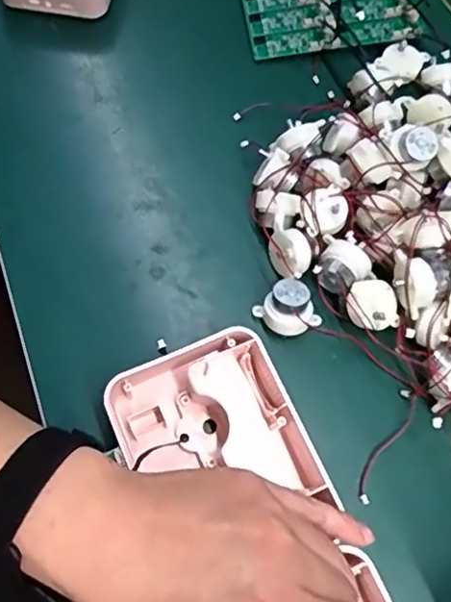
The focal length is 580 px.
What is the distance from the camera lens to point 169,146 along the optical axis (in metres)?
0.448

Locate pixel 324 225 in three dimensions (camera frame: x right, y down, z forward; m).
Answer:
(0.067, -0.052, 0.396)

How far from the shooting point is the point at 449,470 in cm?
38.0

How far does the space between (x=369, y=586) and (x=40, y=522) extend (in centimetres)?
17.2

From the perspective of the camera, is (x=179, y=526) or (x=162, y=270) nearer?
(x=179, y=526)

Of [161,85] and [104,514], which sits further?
[161,85]

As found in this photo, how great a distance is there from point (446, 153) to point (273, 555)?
0.279 m

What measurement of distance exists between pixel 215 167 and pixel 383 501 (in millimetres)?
252

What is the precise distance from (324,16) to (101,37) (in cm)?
19.3

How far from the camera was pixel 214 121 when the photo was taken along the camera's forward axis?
44.9 centimetres

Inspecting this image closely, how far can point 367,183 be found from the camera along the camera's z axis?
15.69 inches

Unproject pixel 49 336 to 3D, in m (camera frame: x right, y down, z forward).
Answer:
(-0.118, 0.023, 0.382)

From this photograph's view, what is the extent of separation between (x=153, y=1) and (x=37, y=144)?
0.190 metres

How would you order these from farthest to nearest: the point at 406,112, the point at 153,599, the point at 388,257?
the point at 406,112 > the point at 388,257 > the point at 153,599

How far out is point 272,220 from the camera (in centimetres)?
40.0

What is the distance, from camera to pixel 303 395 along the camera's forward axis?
0.390 meters

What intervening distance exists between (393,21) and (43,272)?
13.94 inches

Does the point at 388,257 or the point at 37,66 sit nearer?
the point at 388,257

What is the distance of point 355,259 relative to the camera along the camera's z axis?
389mm

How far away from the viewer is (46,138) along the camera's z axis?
42.8cm

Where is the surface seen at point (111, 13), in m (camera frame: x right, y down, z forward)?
(-0.102, -0.258, 0.489)

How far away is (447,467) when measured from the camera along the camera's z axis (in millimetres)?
380

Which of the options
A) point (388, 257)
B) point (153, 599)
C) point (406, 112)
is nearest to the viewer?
point (153, 599)
